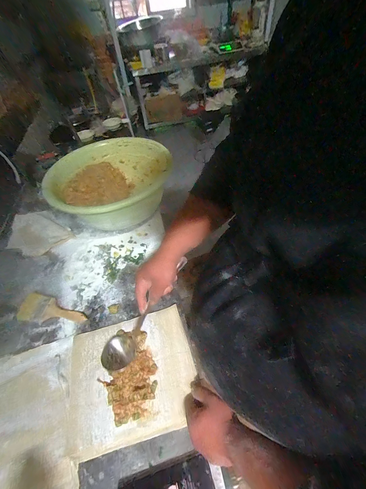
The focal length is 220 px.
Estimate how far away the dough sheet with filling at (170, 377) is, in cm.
49.2
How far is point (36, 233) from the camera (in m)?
0.788
